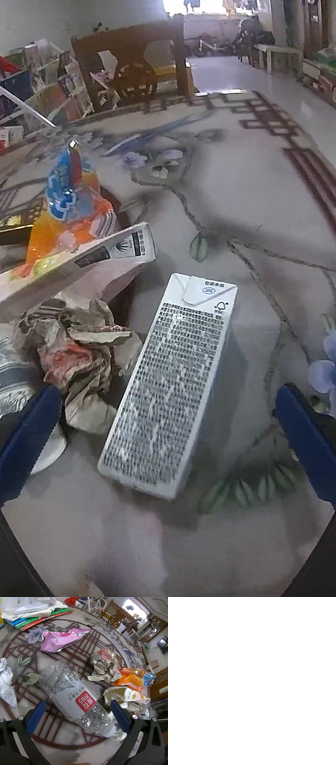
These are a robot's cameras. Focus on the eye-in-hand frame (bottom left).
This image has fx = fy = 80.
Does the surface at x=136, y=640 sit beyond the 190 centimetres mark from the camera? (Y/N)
Y
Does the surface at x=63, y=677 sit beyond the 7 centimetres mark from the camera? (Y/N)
Y
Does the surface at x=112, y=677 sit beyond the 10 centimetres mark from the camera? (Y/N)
Y
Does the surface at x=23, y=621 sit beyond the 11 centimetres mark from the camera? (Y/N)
Y
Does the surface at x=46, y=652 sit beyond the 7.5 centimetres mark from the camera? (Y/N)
Y
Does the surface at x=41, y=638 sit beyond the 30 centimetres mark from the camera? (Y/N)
N
